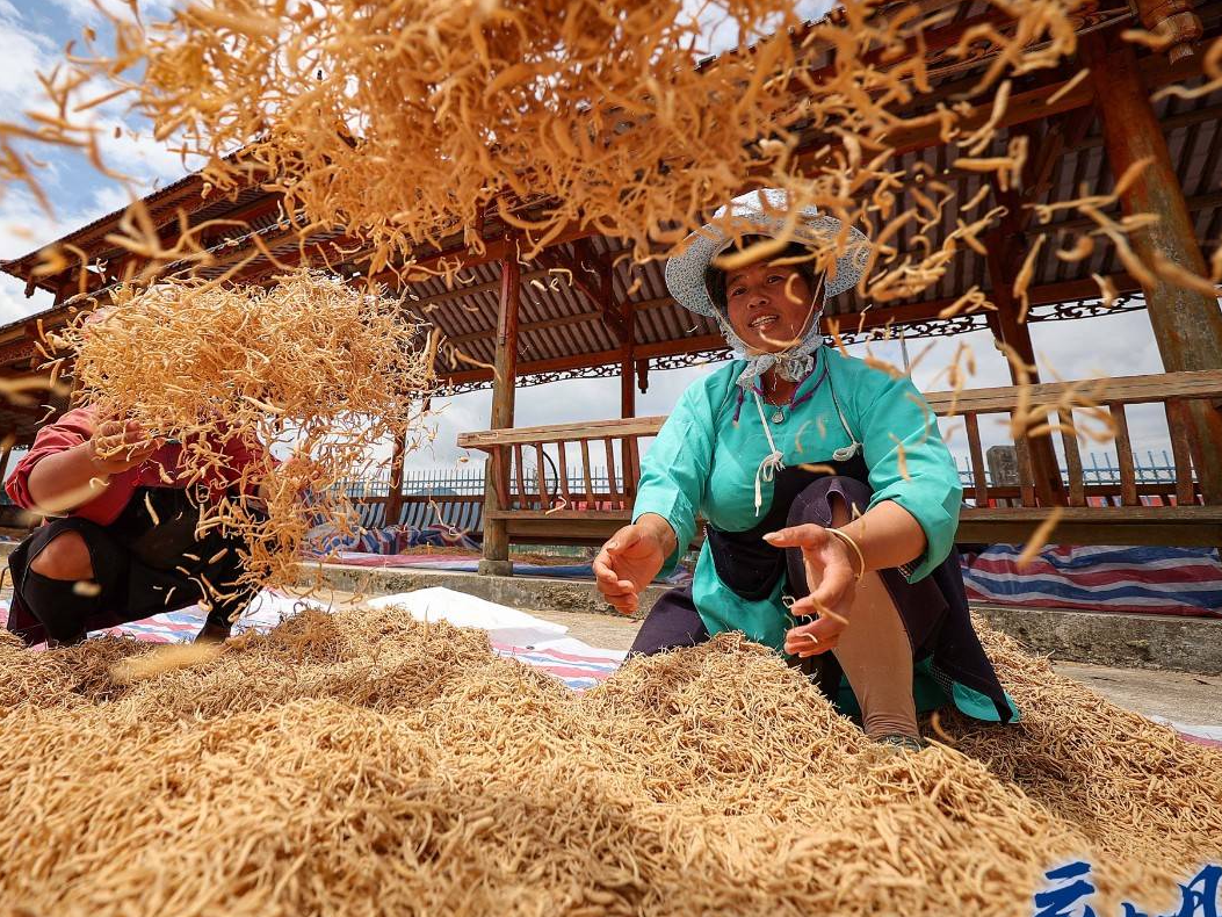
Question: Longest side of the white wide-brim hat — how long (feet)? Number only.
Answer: 1.2

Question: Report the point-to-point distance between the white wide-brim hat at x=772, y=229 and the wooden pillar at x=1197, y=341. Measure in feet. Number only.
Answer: 7.8

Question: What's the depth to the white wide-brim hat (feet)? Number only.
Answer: 4.9

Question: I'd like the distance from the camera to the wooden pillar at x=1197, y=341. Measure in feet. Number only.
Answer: 9.5

